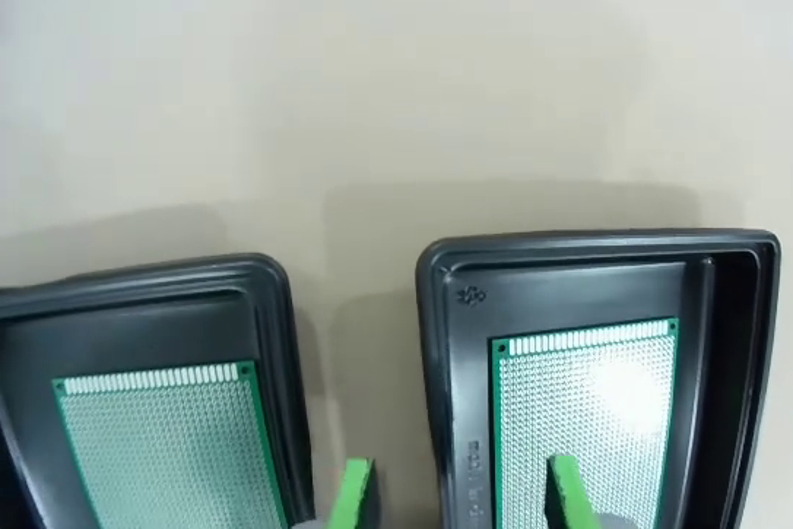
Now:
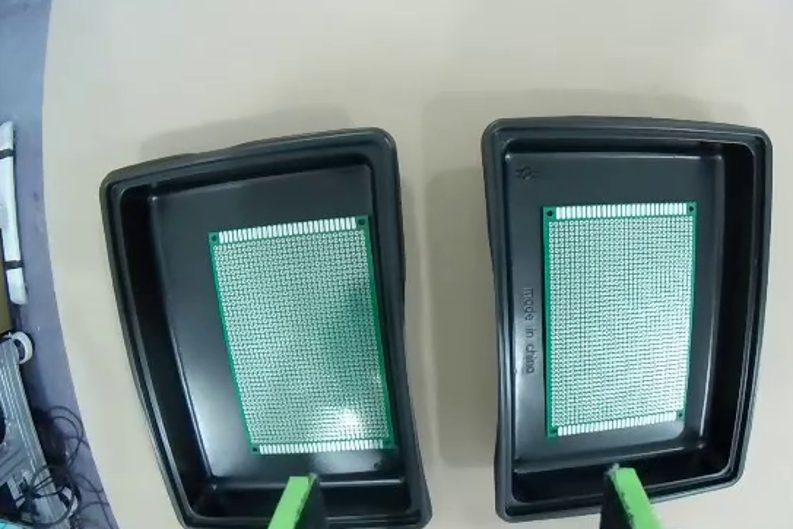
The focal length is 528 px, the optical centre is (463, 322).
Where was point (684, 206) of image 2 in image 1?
[664, 325]
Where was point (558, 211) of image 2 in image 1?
[512, 344]
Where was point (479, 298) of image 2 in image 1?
[409, 457]
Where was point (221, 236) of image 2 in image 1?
[68, 384]
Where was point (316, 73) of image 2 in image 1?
[178, 157]
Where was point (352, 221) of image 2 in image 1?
[233, 369]
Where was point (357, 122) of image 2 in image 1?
[235, 228]
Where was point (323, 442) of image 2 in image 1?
out of view
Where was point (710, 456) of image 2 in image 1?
out of view
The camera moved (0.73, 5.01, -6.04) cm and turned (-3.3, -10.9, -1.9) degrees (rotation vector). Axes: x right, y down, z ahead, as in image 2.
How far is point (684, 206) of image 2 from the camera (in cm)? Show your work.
Match in image 1: (664, 325)
Lens distortion: too large to triangulate
Depth by eye ≈ 24.1 cm
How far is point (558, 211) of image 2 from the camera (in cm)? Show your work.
Match in image 1: (512, 344)
Lens distortion: small
Corrected for the turn = (512, 344) rotated by (3.3, 10.9, 1.9) degrees = (616, 317)
Disparity in y = 317 - 211 = 106 px
Pixels from centre = 317 - 322 = -5 px
Depth = (focal length * move down - pixels from centre * move ahead) / disparity = (528 * 5.01 - (-5) * (-6.04)) / 106 = (2645.28 - 30.2) / 106 = 2615.08 / 106 = 24.7 cm
